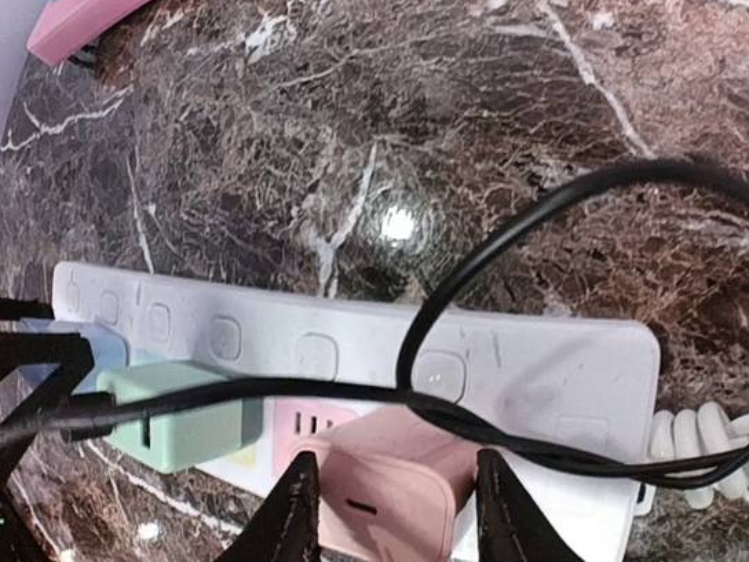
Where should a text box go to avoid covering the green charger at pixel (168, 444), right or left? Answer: right
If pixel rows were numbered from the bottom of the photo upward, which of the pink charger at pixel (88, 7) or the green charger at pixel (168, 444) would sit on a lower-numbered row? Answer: the green charger
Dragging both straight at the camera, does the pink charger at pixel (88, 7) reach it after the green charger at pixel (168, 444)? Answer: yes
